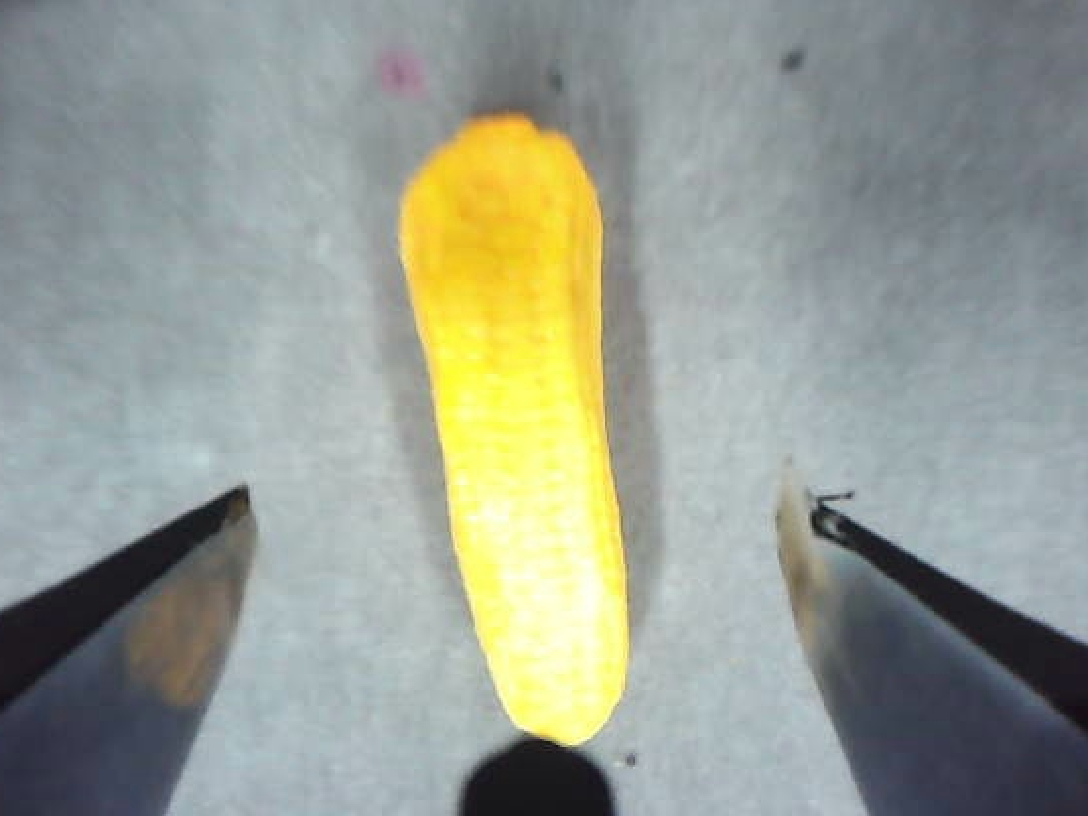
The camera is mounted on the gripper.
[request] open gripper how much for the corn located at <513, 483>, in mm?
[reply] About 34 mm
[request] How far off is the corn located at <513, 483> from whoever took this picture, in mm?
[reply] About 174 mm
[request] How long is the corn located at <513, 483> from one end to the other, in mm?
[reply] About 128 mm
